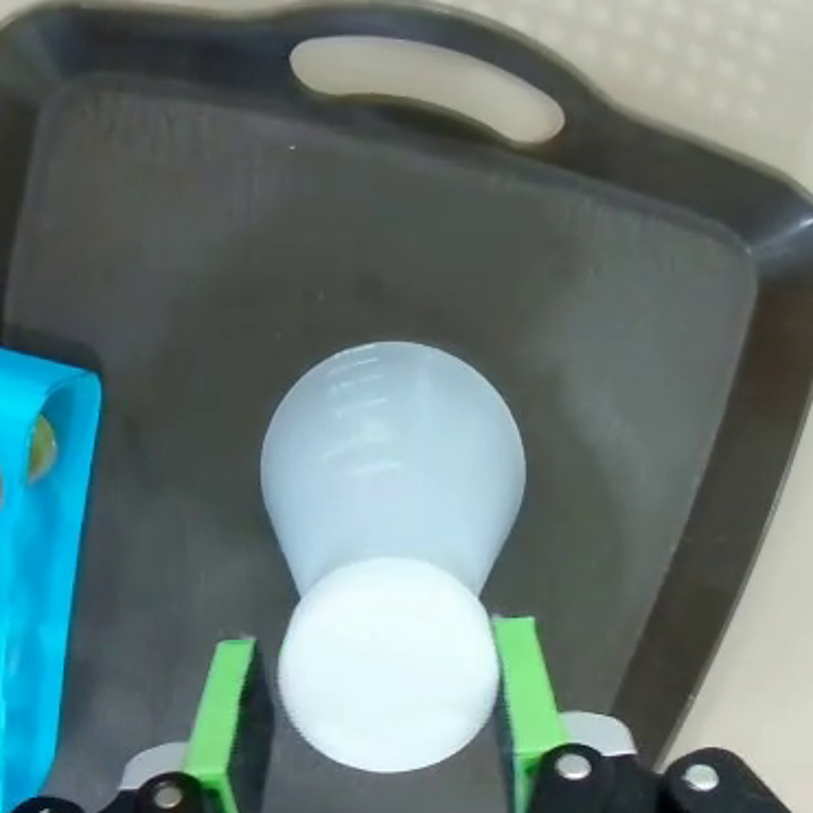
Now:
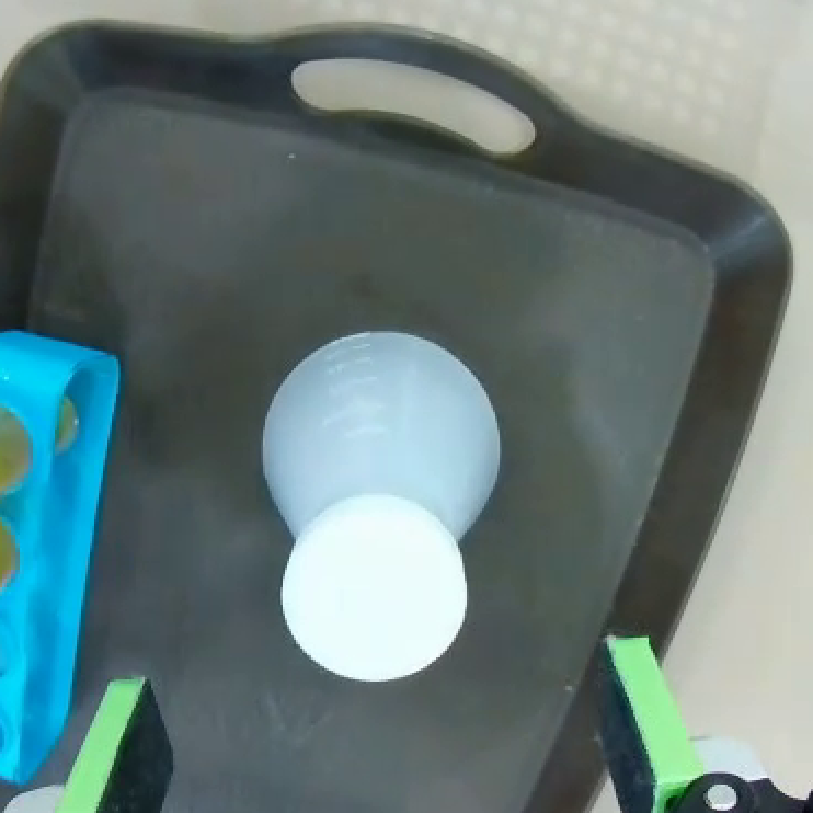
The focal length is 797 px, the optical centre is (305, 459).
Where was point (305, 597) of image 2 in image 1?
[314, 682]
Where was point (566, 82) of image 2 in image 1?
[595, 64]
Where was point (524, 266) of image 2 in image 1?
[551, 268]
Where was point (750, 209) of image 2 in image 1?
[797, 207]
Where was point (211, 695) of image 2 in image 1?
hidden
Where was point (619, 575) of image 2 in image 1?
[649, 604]
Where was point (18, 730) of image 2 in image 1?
[0, 776]
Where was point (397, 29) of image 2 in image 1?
[410, 2]
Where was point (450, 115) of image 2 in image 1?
[468, 99]
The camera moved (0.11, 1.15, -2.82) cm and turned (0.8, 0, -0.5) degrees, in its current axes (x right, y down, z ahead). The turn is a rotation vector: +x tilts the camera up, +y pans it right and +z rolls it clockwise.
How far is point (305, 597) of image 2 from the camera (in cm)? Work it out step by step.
Same point in image 1: (314, 682)
Lens distortion: small
With the camera's turn undone = (314, 682) rotated by (-0.8, 0, 0.5) degrees = (312, 694)
Disparity in y = 694 - 597 = 97 px
Pixels from centre = 694 - 459 = 235 px
Depth = (focal length * move down - pixels from centre * move ahead) / disparity = (797 * 1.15 - 235 * (-2.82)) / 97 = (916.55 - (-662.7)) / 97 = 1579.25 / 97 = 16.3 cm
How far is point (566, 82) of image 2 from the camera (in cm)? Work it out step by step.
Same point in image 1: (595, 64)
Lens distortion: too large to triangulate
Depth by eye ~ 25.5 cm
